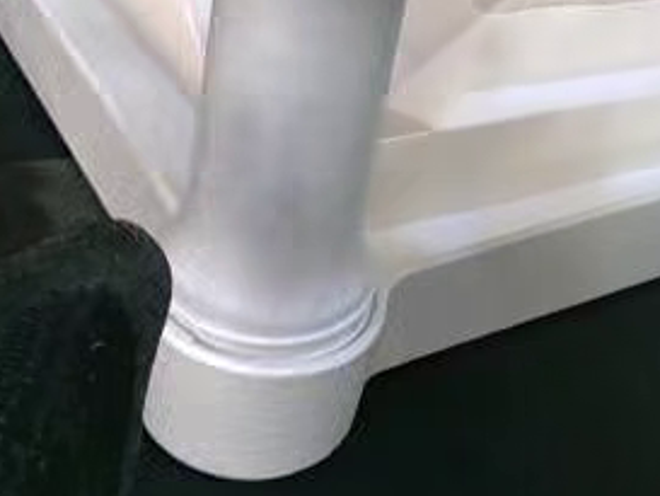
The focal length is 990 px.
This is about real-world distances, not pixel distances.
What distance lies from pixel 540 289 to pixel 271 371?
0.285ft

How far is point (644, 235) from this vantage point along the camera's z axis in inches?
10.01

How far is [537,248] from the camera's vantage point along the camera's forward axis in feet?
0.768

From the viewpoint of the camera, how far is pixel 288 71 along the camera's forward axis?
6.22 inches

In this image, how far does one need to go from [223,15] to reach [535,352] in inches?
4.98

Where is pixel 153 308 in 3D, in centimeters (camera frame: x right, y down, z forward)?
(-1.7, 0.6, 9.7)

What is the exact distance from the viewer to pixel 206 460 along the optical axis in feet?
0.644

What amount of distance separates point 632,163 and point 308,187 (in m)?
0.135

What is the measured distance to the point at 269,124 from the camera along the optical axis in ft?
0.540

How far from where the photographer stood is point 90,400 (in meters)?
0.078

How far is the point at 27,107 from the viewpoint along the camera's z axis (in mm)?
300

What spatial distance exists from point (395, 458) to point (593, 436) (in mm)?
49

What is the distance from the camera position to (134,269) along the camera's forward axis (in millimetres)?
93

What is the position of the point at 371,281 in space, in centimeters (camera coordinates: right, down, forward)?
(0.9, 0.7, 20.3)

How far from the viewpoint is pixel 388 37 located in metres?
0.161

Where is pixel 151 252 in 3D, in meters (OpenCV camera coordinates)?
(-0.018, 0.000, 0.100)

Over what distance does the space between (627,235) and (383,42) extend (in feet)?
0.383

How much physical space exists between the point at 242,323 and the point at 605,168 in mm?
129
